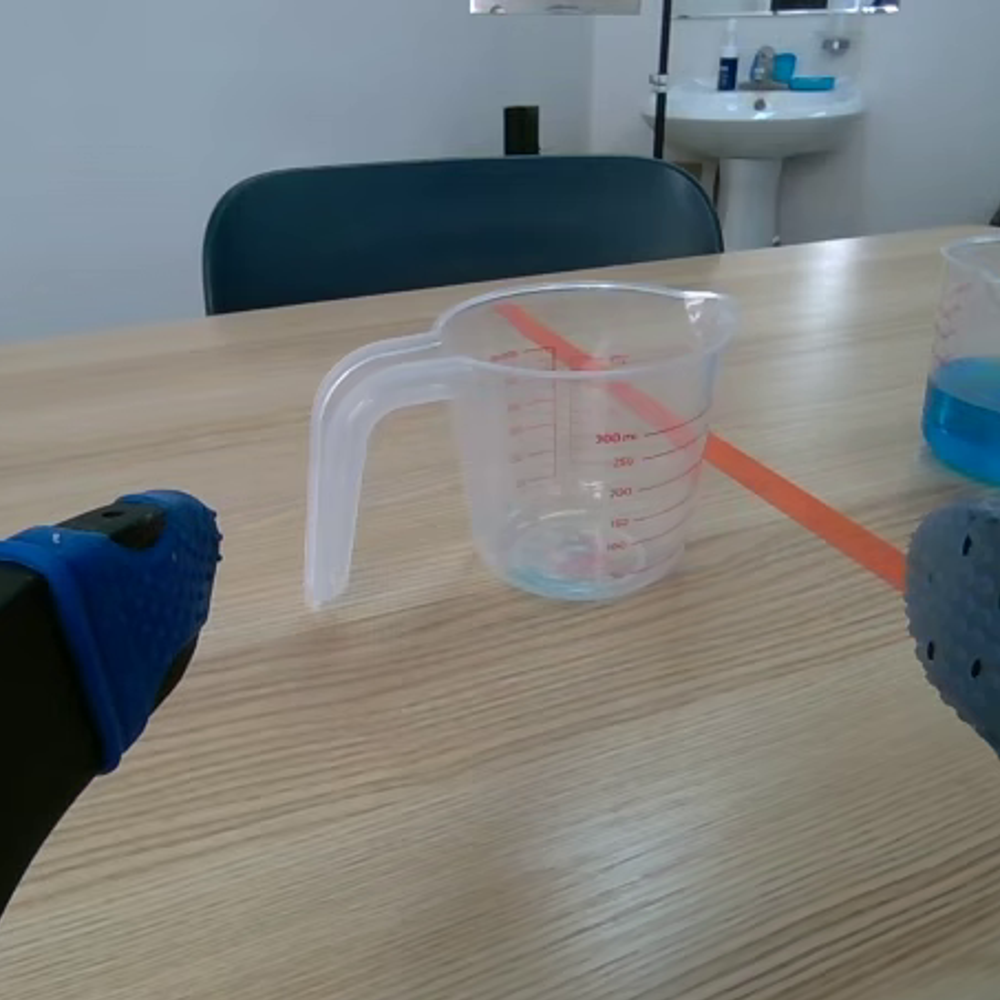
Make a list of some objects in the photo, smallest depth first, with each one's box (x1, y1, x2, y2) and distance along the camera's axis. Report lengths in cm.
1. clear plastic measuring cup: [305, 283, 737, 607]; 24.2 cm
2. orange tape strip: [497, 305, 905, 592]; 32.4 cm
3. dark blue chair: [203, 157, 722, 316]; 68.3 cm
4. white pedestal sink: [667, 79, 863, 249]; 200.9 cm
5. blue bottle: [717, 20, 740, 91]; 203.8 cm
6. metal faucet: [740, 46, 788, 91]; 205.3 cm

